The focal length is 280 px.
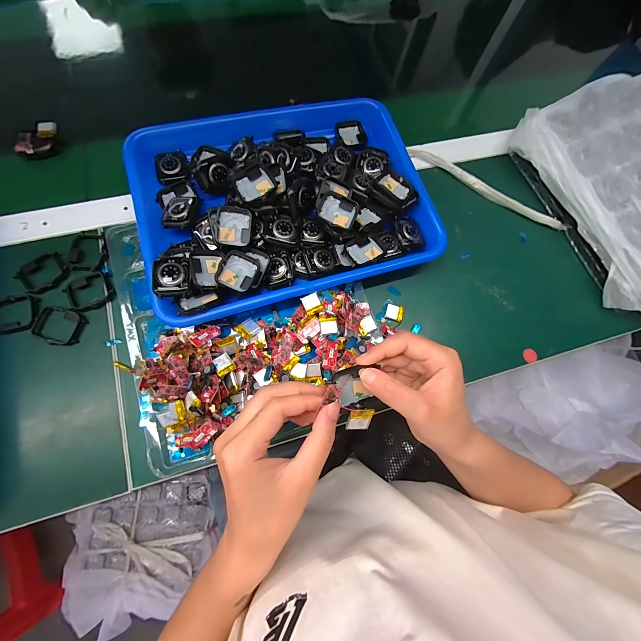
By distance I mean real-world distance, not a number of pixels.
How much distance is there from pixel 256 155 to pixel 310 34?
1917 mm

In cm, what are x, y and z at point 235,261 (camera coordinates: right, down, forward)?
(-9.0, -6.2, 29.3)

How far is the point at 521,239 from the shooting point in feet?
1.220

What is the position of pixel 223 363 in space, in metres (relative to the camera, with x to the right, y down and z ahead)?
(-0.096, 0.043, 0.276)

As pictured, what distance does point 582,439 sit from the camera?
488 mm

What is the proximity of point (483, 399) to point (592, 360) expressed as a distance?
19.9 centimetres

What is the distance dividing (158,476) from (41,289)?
242 mm

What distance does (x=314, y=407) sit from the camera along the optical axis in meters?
0.204

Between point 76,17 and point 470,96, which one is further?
point 470,96

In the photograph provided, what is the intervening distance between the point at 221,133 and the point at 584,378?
729 millimetres

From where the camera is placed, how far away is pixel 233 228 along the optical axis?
299mm

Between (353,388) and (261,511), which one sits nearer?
(261,511)

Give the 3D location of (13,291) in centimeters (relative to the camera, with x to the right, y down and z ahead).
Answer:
(-33.0, -3.1, 29.8)

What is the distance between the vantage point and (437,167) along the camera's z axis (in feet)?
1.270

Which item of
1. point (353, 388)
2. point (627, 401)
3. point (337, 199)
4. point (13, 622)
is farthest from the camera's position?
point (13, 622)

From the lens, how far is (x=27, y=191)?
1169 mm

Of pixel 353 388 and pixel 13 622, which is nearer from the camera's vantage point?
pixel 353 388

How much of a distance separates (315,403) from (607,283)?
0.391m

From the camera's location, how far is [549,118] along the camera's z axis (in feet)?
1.173

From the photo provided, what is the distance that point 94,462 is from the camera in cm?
27.0

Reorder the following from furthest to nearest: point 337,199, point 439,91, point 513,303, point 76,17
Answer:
point 439,91, point 76,17, point 513,303, point 337,199

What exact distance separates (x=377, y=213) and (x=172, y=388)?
294mm

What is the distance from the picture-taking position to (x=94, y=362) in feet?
0.967
